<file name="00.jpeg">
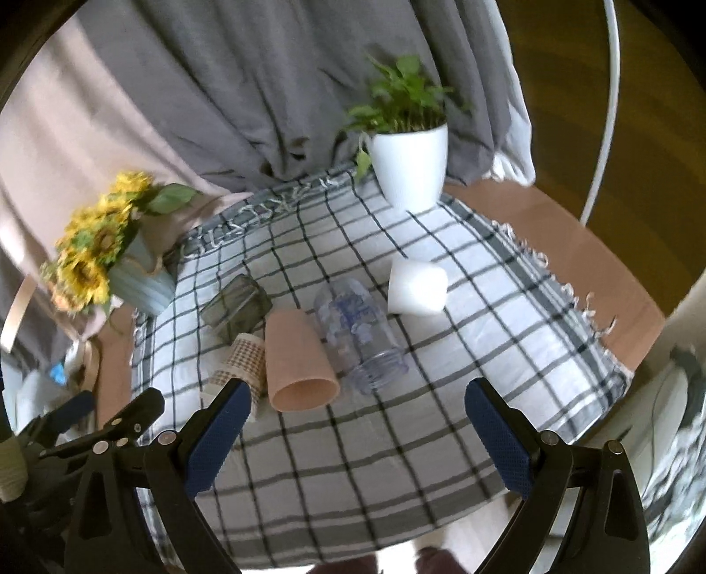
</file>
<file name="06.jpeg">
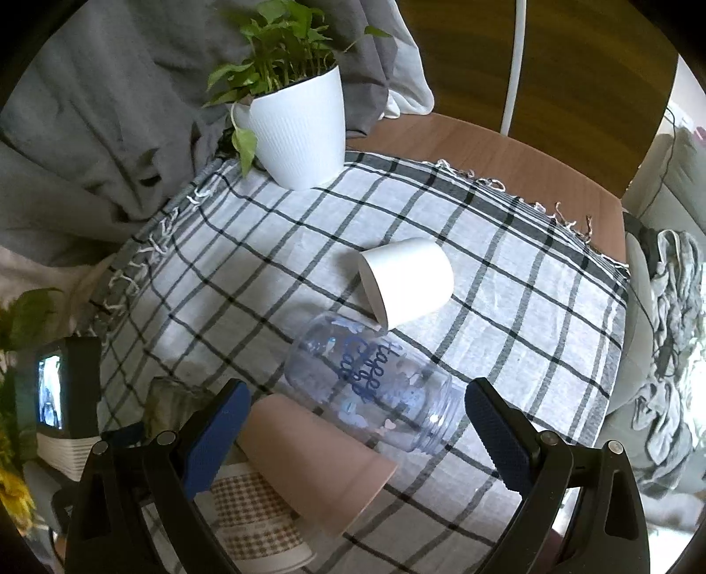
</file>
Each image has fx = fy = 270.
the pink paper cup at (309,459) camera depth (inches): 5.9
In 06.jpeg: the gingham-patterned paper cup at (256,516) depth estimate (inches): 5.5
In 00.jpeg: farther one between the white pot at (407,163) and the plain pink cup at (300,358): white pot
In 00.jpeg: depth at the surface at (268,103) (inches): 15.1
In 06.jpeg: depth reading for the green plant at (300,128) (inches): 9.8
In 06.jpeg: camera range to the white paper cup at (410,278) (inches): 7.7
